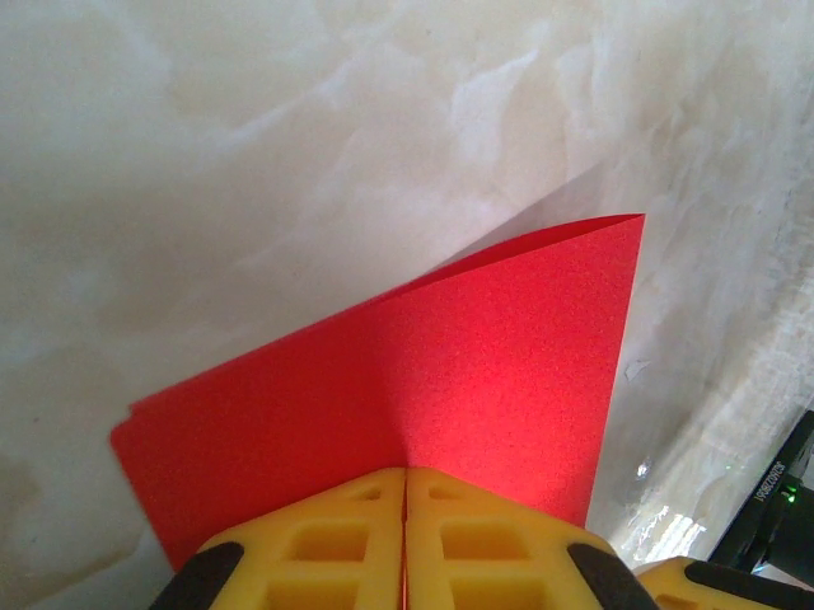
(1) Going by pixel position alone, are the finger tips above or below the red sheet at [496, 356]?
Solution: below
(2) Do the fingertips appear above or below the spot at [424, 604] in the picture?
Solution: above
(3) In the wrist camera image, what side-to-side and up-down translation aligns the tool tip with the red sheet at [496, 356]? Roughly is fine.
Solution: 2 cm to the right, then 2 cm up
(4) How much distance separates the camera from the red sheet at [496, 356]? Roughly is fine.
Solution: 10 cm
